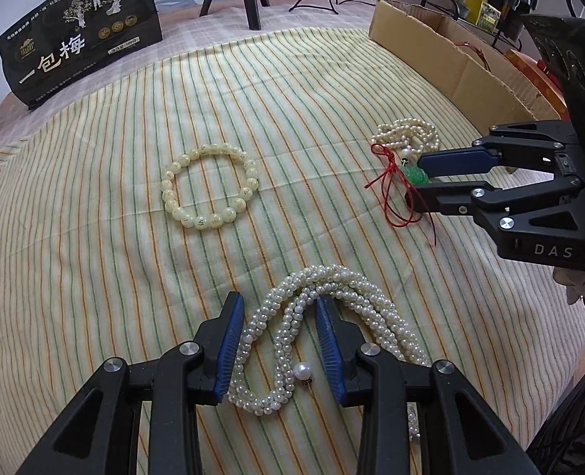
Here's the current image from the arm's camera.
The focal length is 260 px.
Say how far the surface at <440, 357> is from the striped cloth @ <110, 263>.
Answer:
Going straight from the surface at <440, 357> to the striped cloth @ <110, 263> covers 0.188m.
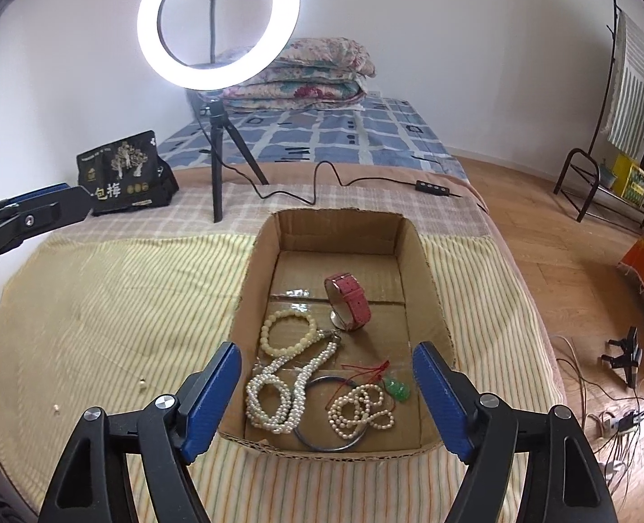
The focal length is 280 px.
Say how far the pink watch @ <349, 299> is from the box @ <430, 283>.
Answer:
Going straight from the pink watch @ <349, 299> to the box @ <430, 283> covers 0.080m.
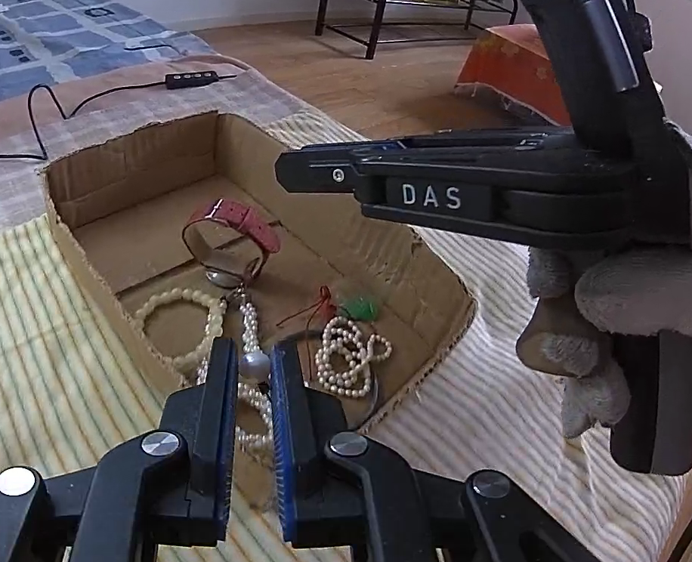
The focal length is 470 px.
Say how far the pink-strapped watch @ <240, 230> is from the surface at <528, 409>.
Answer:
Going straight from the pink-strapped watch @ <240, 230> to the surface at <528, 409> covers 0.225m.
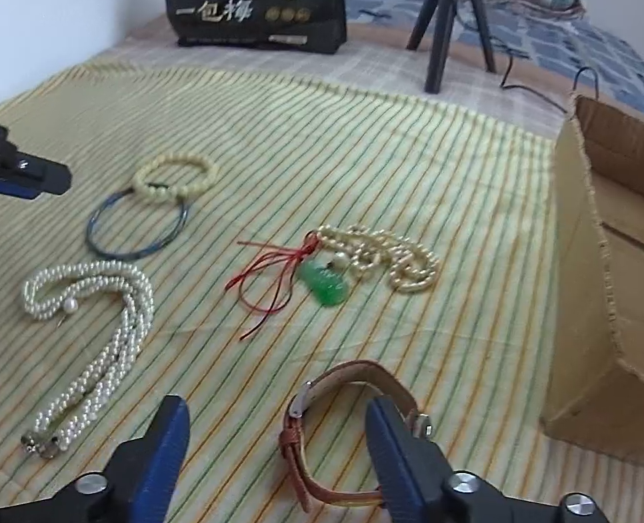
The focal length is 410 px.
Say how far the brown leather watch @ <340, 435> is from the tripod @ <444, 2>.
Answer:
Going straight from the brown leather watch @ <340, 435> to the tripod @ <444, 2> covers 0.415m.
